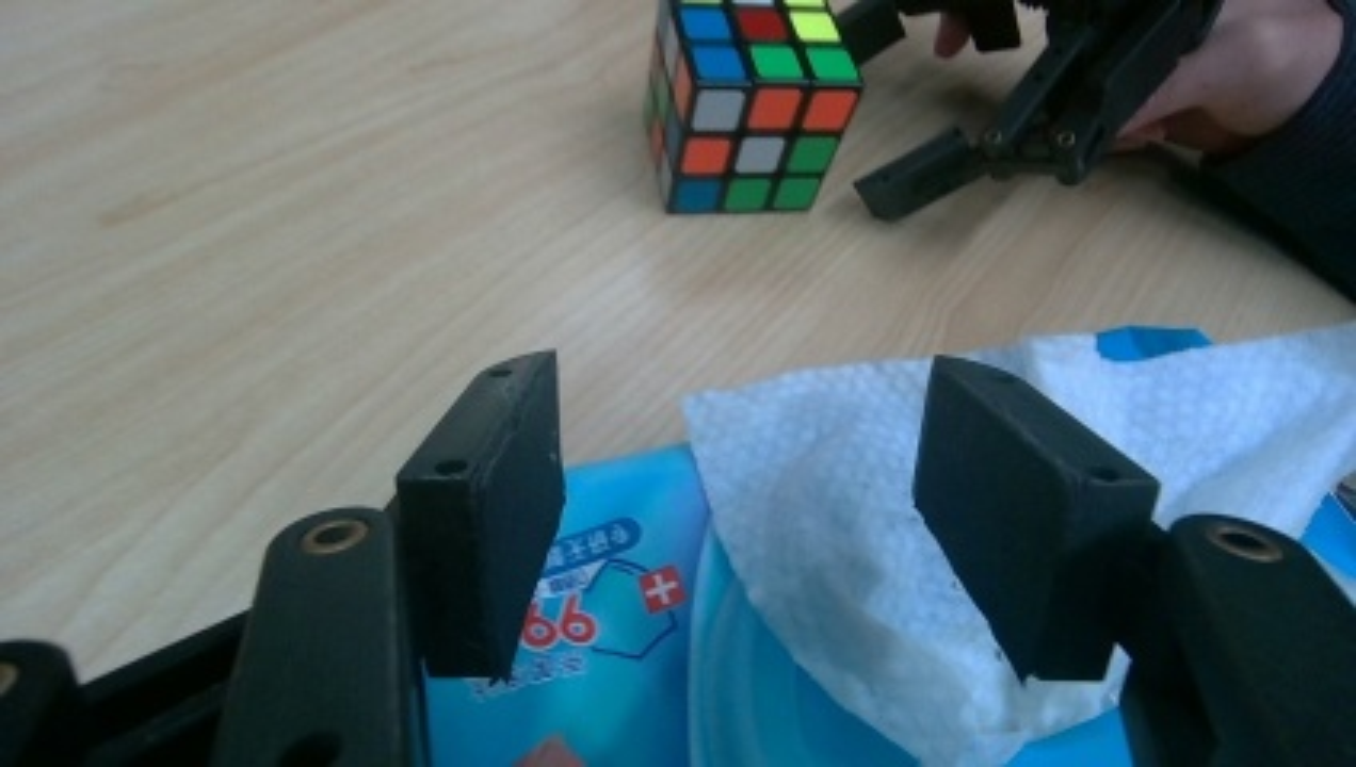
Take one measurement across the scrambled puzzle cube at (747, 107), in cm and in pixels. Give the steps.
True size ≈ 7.3 cm
Edges: (647, 107), (852, 107)
Apparent size = 852 - 647 = 205 px
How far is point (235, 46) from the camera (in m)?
0.259
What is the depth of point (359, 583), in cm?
6.2
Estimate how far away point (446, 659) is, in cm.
7.6
